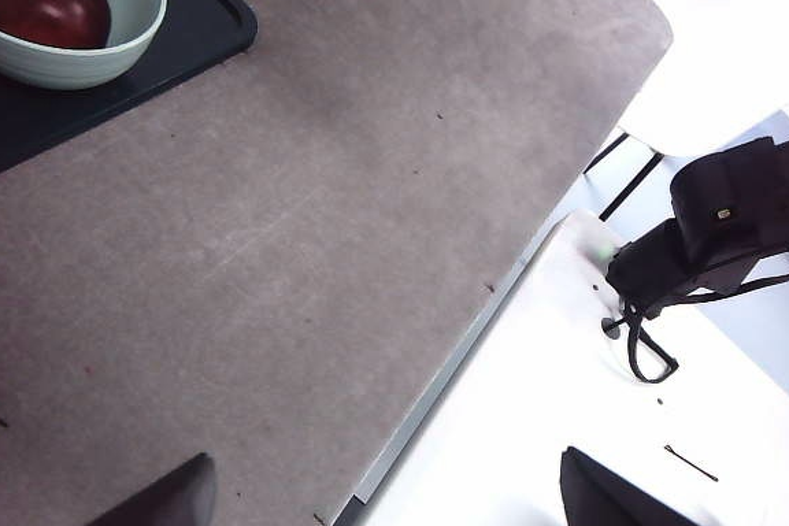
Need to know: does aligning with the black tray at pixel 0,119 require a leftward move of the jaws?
Yes
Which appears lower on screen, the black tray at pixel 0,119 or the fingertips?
The fingertips
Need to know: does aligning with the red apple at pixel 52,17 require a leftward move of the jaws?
Yes
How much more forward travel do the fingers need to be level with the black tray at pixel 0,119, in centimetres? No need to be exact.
25
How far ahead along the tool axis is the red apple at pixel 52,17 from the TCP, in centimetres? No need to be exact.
25
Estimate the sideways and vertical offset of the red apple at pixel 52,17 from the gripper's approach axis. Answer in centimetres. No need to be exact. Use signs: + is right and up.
-18, 10
